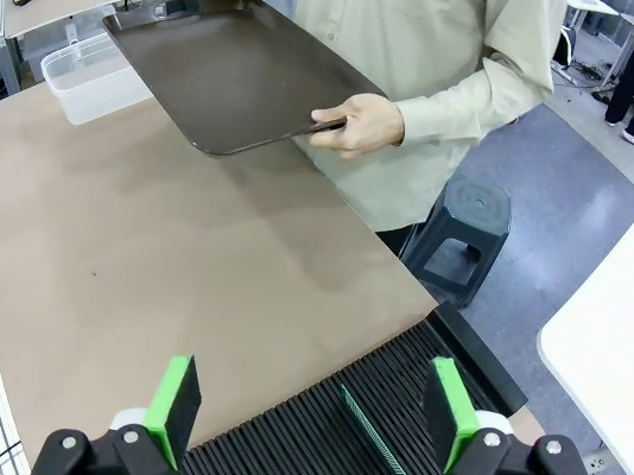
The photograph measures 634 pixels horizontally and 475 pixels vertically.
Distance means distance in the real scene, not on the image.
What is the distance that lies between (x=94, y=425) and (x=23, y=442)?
0.106m

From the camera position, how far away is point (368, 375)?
0.505 meters

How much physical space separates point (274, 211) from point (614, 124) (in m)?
3.560

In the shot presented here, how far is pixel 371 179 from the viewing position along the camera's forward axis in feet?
2.297

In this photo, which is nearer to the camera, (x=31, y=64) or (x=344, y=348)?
(x=344, y=348)

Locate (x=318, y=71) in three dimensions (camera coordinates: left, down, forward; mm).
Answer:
(-4, -251, 612)

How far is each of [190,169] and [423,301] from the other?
1.451 ft

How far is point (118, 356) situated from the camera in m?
0.490

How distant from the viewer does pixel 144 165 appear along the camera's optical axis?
2.308ft

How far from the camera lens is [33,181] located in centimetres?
65.0

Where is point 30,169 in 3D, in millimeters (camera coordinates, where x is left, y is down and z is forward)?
(538, -133, 666)

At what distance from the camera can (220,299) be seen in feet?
1.850

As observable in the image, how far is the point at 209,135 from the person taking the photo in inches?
18.84

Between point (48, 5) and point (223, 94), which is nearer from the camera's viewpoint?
point (223, 94)

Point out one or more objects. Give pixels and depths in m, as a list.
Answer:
- rack [317, 439]: 0.449 m
- grey stool [466, 220]: 1.377 m

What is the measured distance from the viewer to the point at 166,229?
0.625 m

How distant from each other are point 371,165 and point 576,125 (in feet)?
9.444

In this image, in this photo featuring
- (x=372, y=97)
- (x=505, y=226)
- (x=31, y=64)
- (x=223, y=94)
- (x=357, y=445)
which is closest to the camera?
(x=357, y=445)
